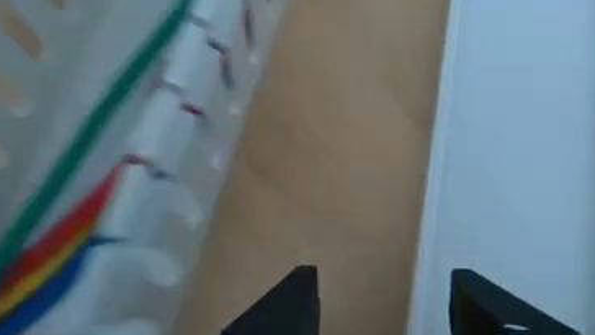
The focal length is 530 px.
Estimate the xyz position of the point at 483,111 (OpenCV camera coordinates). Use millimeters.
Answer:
(52, -15, 148)

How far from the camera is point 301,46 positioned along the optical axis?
157 millimetres

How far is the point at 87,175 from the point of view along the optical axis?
144 millimetres

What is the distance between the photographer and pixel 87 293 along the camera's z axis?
8.7 centimetres

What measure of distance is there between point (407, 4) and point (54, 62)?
102mm

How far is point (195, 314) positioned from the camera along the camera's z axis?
0.13 metres

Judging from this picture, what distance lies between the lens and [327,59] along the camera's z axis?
0.15 m

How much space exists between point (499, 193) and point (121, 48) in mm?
114

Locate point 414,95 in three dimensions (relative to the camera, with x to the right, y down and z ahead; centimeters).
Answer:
(3.3, -2.0, 15.1)

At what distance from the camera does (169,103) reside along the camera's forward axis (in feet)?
0.33

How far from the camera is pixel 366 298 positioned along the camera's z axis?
0.433 feet

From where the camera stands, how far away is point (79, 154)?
0.14 metres

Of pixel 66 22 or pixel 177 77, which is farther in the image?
pixel 66 22

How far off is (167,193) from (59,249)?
0.155ft

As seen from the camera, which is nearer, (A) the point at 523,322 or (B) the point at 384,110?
(A) the point at 523,322

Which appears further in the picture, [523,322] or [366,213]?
[366,213]

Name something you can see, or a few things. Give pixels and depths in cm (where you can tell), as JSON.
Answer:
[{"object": "cables", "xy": [53, 237]}, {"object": "flat white cover strip", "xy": [520, 151], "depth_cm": 14.4}]

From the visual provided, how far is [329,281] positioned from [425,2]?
3.48 inches
